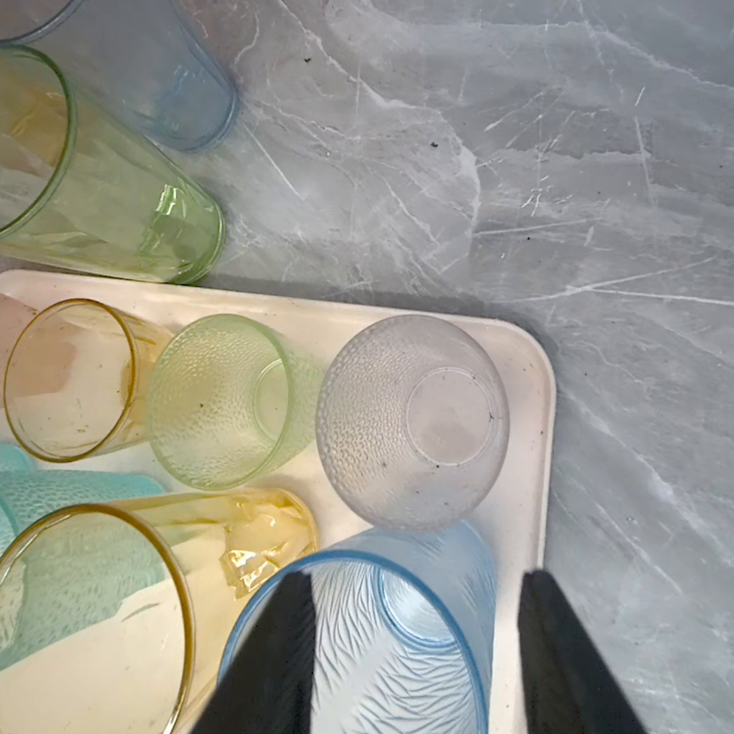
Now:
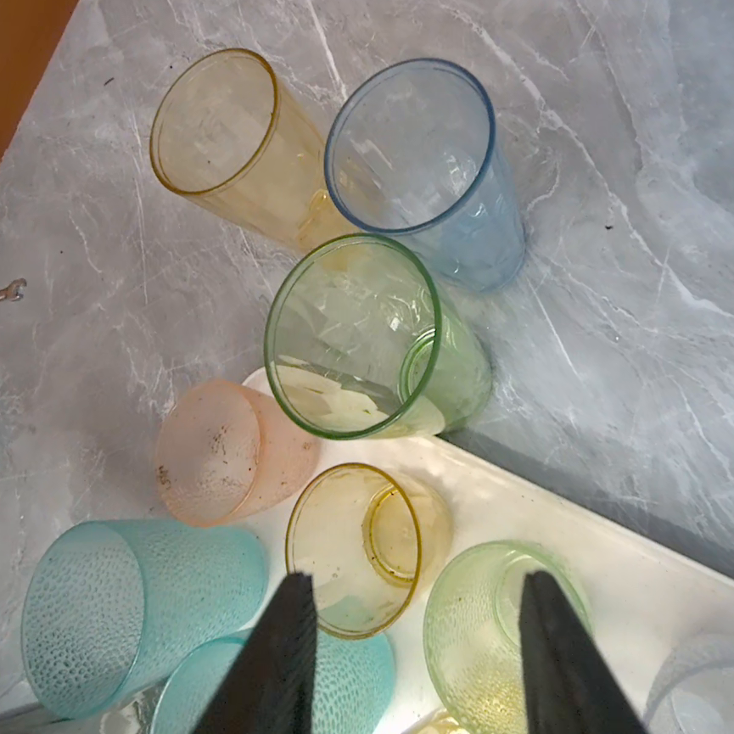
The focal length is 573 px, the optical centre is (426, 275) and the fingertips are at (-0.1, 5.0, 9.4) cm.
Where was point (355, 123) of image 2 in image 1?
out of view
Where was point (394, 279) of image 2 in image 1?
[34, 89]
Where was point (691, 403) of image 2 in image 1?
[394, 189]
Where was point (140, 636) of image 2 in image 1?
out of view
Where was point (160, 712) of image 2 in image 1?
out of view
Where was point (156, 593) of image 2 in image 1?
out of view
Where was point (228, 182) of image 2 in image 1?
out of view
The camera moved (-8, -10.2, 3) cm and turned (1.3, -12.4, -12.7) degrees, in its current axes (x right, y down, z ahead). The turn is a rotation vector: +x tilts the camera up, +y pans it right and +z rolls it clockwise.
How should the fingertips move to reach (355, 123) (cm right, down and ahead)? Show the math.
Same point in image 1: out of view, so can't triangulate
Estimated depth ≈ 28.0 cm
Right of the camera ≈ -3.4 cm
Down from the camera ≈ -6.9 cm
Offset = (right, down, depth) − fingertips = (-3.4, -6.9, 28.0) − (-0.1, 5.0, 9.4) = (-3.3, -11.9, 18.6) cm
Between the fingers? no
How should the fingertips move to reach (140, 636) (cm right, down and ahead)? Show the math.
Same point in image 1: out of view, so can't triangulate
Estimated depth ≈ 26.1 cm
Right of the camera ≈ -13.0 cm
Down from the camera ≈ 15.5 cm
Offset = (right, down, depth) − fingertips = (-13.0, 15.5, 26.1) − (-0.1, 5.0, 9.4) = (-12.9, 10.5, 16.7) cm
Between the fingers? no
